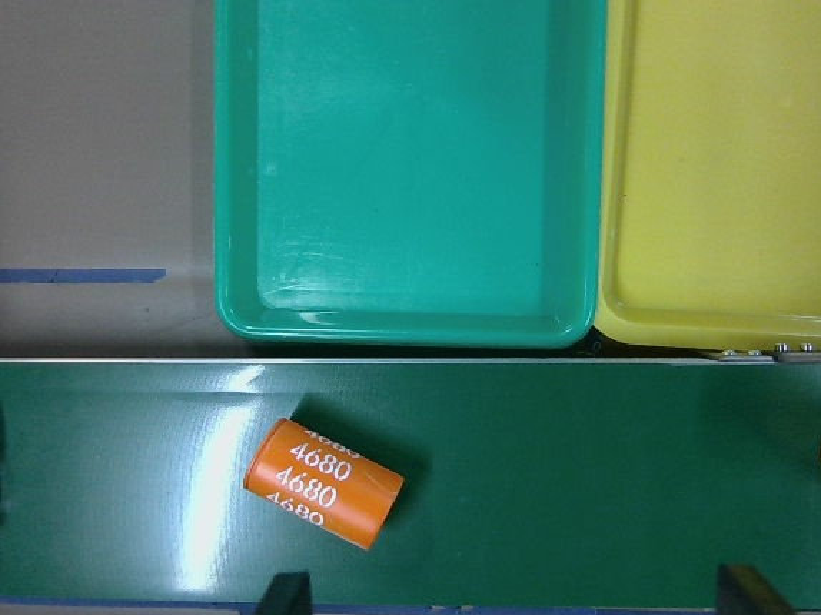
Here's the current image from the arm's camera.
is the orange cylinder near (309, 475) thinner than 3 centimeters across
Write 1 for yes and 0 for no.
0

In the real world, how long is the orange cylinder near (309, 475)? A rough figure will do. Reply in plain English.
Probably 8 centimeters.

